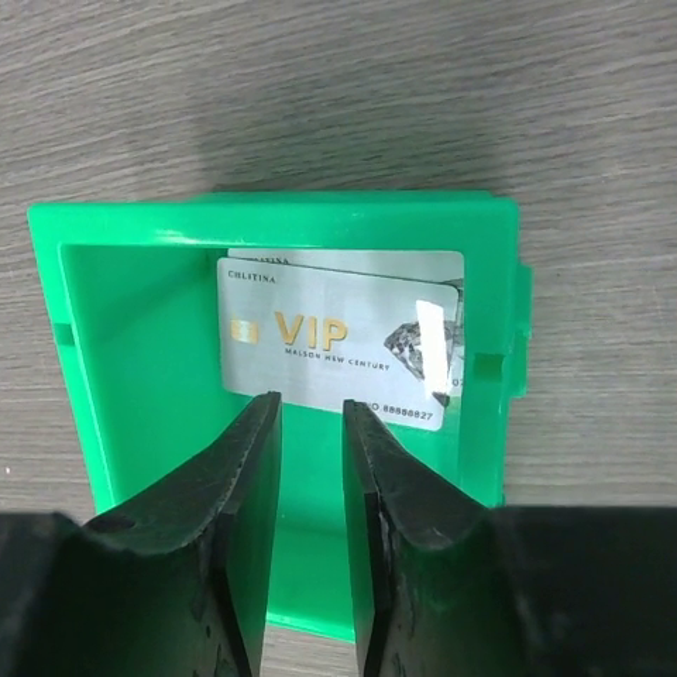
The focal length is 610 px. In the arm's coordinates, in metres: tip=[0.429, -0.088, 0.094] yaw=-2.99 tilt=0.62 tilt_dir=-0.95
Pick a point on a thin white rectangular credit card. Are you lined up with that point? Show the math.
Thin white rectangular credit card: at (333, 337)
Spot straight below the gripper: (370, 327)
Gap right in the image ≈ -0.014 m
Gap up in the image ≈ -0.005 m
Image right, in the arm's axes = (cos(yaw), sin(yaw)) = (cos(-2.99), sin(-2.99)) = (-0.989, -0.151)
Image up, in the arm's axes = (-sin(yaw), cos(yaw)) = (0.151, -0.989)
Move = gap right · image right + gap up · image up = -0.014 · (-0.989, -0.151) + (-0.005) · (0.151, -0.989) = (0.013, 0.007) m
Goal = tip + move = (0.429, -0.088) + (0.013, 0.007) = (0.442, -0.081) m
Distance to move = √(0.013² + 0.007²) = 0.015 m
Lined up (within 0.02 m)? 0.015 < 0.02, so yes
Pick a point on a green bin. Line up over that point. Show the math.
Green bin: at (141, 344)
Spot straight below the gripper: (370, 327)
Gap right in the image ≈ -0.062 m
Gap up in the image ≈ 0.002 m
Image right, in the arm's axes = (cos(yaw), sin(yaw)) = (cos(-2.99), sin(-2.99)) = (-0.989, -0.151)
Image up, in the arm's axes = (-sin(yaw), cos(yaw)) = (0.151, -0.989)
Move = gap right · image right + gap up · image up = -0.062 · (-0.989, -0.151) + 0.002 · (0.151, -0.989) = (0.062, 0.007) m
Goal = tip + move = (0.429, -0.088) + (0.062, 0.007) = (0.491, -0.081) m
Distance to move = √(0.062² + 0.007²) = 0.062 m
Lined up already (within 0.02 m)? 0.062 ≥ 0.02, so no
